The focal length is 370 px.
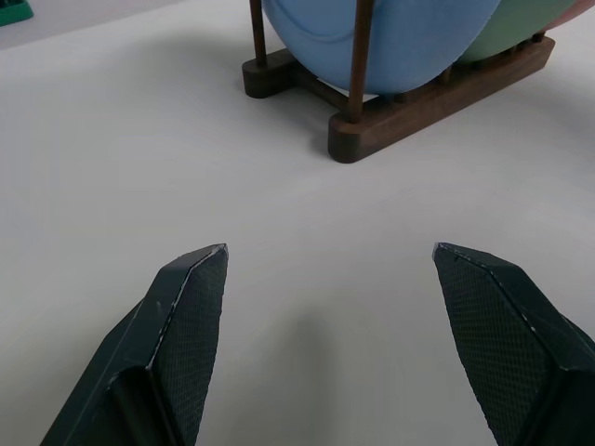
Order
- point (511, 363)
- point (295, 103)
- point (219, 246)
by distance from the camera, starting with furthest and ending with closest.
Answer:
point (295, 103) > point (219, 246) > point (511, 363)

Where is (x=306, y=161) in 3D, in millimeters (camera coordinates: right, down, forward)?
(5, -35, 203)

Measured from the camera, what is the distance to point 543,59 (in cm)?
27.3

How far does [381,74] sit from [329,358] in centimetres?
13.8

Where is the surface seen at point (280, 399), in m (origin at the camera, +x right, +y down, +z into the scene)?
(-0.006, 0.054, 0.113)

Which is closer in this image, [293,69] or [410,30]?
[410,30]

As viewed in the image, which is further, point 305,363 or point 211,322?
point 305,363

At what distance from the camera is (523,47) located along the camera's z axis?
26.4 cm

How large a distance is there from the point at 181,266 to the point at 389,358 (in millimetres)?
79

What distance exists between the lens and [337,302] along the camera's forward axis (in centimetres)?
13.8

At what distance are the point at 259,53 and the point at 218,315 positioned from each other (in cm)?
20.2

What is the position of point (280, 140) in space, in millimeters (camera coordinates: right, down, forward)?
(-11, -50, 217)

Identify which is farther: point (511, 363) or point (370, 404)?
point (370, 404)

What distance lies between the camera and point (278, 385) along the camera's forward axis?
11.6 cm

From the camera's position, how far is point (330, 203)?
0.587 ft

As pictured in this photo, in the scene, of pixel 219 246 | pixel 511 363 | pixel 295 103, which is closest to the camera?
pixel 511 363

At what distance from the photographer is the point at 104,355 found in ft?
0.20

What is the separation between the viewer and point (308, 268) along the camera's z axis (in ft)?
0.49

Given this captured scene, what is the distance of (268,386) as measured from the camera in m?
0.12

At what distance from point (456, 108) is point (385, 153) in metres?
0.07

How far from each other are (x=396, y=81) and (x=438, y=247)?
0.384 feet

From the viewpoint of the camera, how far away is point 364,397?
0.374 feet

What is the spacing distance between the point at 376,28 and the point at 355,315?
125 mm
